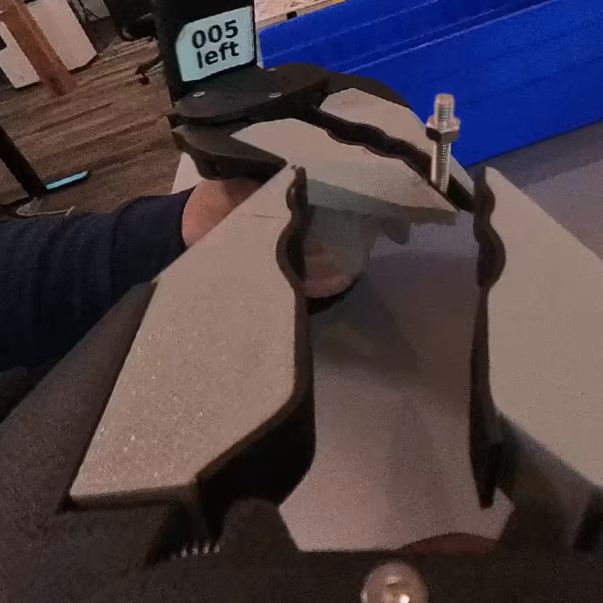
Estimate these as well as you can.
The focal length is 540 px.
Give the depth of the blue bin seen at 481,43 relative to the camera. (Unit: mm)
312

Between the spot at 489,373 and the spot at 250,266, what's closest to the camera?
spot at 489,373

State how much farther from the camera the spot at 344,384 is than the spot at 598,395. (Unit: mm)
210

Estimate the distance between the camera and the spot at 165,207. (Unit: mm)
361

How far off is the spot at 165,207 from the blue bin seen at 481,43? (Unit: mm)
227

